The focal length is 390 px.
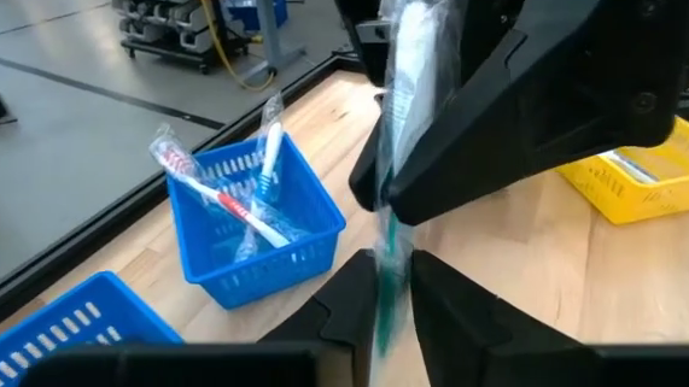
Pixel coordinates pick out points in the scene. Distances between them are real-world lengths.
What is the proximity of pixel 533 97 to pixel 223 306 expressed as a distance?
10.19 inches

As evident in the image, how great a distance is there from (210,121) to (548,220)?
234.5 cm

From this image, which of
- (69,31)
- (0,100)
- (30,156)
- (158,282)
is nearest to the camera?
(158,282)

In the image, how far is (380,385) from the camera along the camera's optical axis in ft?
0.81

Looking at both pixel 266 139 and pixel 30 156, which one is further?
pixel 30 156

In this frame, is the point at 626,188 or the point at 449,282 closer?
the point at 449,282

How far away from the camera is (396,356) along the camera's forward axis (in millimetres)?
260

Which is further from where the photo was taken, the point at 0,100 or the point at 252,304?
the point at 0,100

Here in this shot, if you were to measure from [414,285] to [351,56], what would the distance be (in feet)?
1.95

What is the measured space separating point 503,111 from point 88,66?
3906 mm

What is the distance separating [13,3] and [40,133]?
2974 mm

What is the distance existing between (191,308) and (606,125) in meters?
0.29

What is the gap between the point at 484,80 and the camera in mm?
97

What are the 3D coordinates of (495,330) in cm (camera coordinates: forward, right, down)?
(6.1, 2.4, 2.2)

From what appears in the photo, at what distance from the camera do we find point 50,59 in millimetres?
3386

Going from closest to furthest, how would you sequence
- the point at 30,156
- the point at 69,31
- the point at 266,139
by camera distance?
the point at 266,139
the point at 30,156
the point at 69,31

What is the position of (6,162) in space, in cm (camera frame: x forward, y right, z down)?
(219.1, -184.5, -17.0)

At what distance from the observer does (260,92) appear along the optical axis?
2.69m

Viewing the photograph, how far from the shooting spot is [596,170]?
0.33 m

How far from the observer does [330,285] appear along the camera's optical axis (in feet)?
0.27

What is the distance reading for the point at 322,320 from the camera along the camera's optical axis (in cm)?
6.6

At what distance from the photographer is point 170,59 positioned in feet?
10.62

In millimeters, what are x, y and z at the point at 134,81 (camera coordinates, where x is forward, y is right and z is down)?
(2956, -1553, -830)
